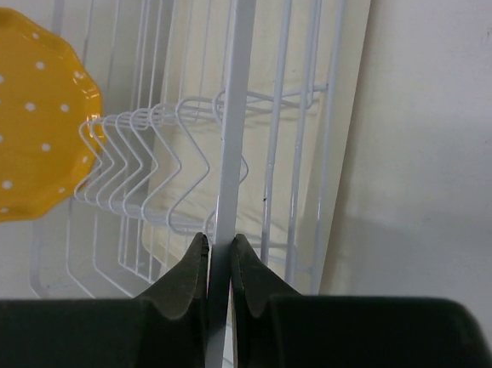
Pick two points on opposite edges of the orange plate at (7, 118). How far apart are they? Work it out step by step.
Physical span: about 19.1 cm
Opposite edges: (24, 15), (24, 219)
Span in the image = 219 - 15 = 204 px
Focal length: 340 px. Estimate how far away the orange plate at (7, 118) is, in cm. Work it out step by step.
Distance = focal length * physical span / span in the image = 340 * 19.1 / 204 = 31.8 cm
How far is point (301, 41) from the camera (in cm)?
26.1
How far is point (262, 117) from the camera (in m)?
0.29
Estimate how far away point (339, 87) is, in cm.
22.6
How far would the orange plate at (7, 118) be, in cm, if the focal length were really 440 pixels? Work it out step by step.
Distance = focal length * physical span / span in the image = 440 * 19.1 / 204 = 41.2 cm
